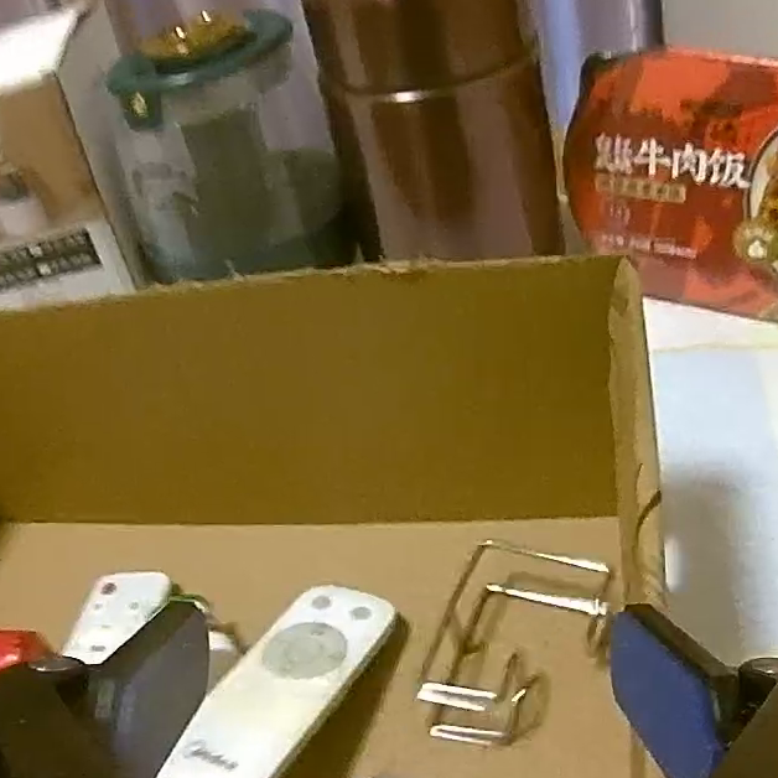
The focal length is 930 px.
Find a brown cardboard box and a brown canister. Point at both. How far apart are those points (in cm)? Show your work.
Brown cardboard box: pixel (250, 439), depth ≈ 36.8 cm
Brown canister: pixel (429, 76), depth ≈ 40.4 cm
Difference across the image ≈ 17.8 cm
Depth difference = 40.4 - 36.8 = 3.6 cm
Straight-line distance = sqrt(difference across the image^2 + depth difference^2) = sqrt(17.8^2 + 3.6^2) = 18.2 cm
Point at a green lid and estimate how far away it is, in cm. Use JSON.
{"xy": [209, 47], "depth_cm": 43.1}
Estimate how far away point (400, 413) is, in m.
0.346
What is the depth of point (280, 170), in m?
0.462
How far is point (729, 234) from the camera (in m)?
0.434
